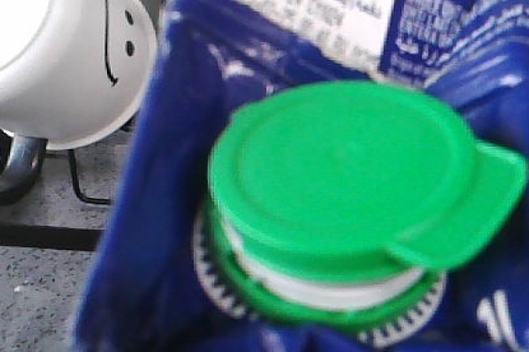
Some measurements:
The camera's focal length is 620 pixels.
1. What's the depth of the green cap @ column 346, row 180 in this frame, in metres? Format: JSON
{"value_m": 0.065}
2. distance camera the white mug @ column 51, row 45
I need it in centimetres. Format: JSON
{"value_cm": 23.4}
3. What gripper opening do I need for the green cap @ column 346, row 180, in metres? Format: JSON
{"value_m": 0.033}
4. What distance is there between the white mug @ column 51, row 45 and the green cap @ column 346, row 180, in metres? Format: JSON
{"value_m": 0.206}
